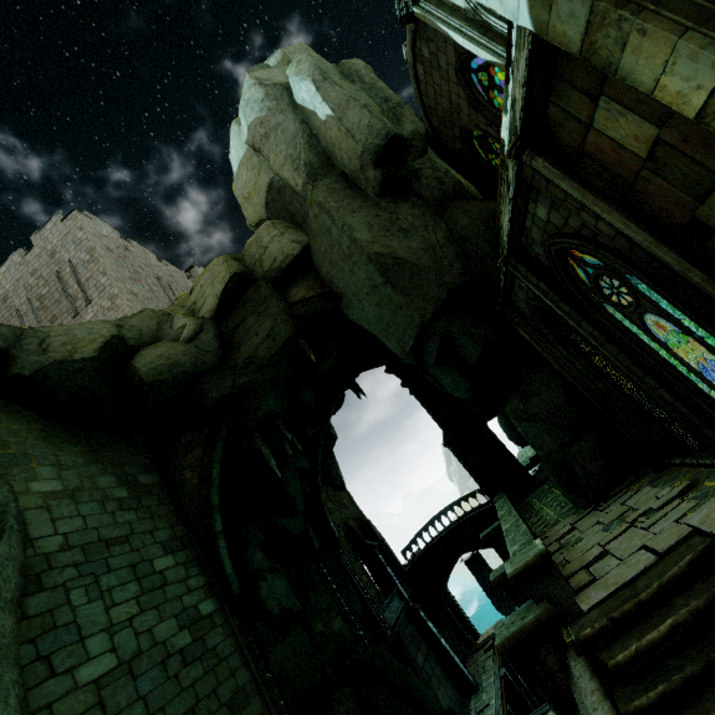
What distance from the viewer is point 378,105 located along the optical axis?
1347 centimetres

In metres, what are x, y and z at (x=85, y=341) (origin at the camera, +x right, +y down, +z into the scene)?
(-9.02, -0.56, 12.99)

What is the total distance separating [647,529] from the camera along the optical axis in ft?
25.2

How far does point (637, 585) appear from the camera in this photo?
6.32m

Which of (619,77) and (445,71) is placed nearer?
(619,77)

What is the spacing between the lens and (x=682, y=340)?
736 centimetres

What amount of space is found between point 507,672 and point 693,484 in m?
23.2

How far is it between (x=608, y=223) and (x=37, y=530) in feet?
45.3

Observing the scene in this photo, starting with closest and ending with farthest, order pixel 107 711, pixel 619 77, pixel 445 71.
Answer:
1. pixel 619 77
2. pixel 107 711
3. pixel 445 71

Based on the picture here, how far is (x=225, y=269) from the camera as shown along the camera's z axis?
14951mm

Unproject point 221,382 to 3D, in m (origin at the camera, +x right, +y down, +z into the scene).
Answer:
(-5.18, 0.91, 15.09)

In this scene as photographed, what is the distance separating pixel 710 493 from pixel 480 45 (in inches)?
455

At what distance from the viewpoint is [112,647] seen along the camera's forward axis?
9649 mm

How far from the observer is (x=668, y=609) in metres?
5.67

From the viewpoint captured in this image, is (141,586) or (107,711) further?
(141,586)

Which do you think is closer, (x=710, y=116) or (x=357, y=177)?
(x=710, y=116)

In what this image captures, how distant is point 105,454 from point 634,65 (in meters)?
16.0

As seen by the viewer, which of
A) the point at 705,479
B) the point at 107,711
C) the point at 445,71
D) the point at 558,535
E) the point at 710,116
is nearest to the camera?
the point at 710,116

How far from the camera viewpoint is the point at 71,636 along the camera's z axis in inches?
357

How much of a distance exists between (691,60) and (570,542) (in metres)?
10.3

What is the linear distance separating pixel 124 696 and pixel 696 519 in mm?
12272

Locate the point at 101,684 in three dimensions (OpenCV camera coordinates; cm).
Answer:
(-574, 729, 894)

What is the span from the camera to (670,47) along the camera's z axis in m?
2.74
